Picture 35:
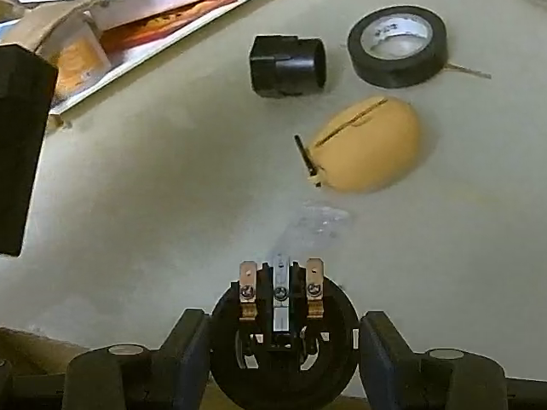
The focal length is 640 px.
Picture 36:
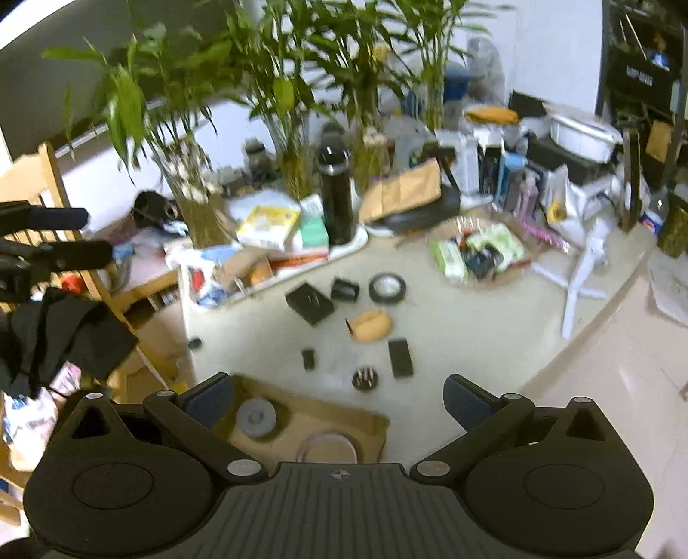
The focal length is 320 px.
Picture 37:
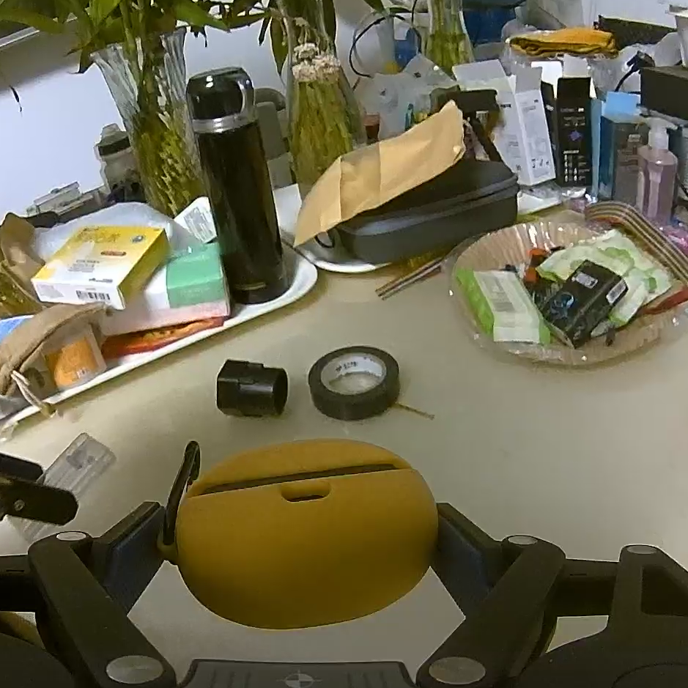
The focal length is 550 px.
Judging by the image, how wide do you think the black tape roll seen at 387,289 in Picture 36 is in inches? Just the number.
2.8
